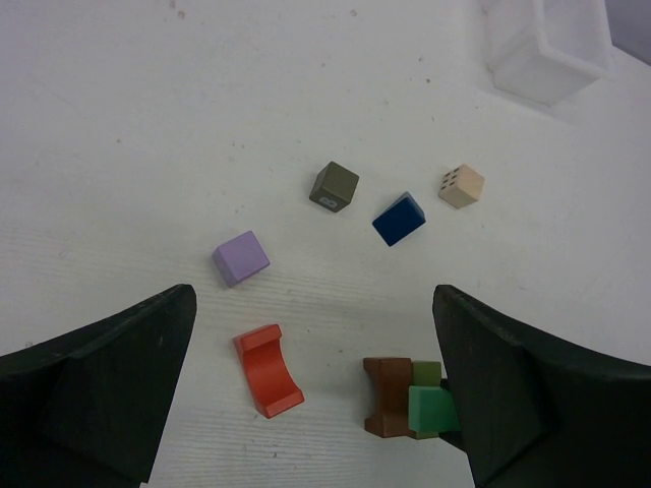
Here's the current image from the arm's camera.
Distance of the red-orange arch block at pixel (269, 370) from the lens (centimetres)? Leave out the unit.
29.6
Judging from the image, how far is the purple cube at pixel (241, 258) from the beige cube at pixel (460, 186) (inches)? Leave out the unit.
8.9
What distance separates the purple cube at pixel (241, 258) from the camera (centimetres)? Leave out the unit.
28.6
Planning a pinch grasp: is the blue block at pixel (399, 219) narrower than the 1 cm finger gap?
No.
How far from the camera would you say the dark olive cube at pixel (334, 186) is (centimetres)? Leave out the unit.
33.1
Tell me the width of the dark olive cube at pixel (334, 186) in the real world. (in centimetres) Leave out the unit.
3.5
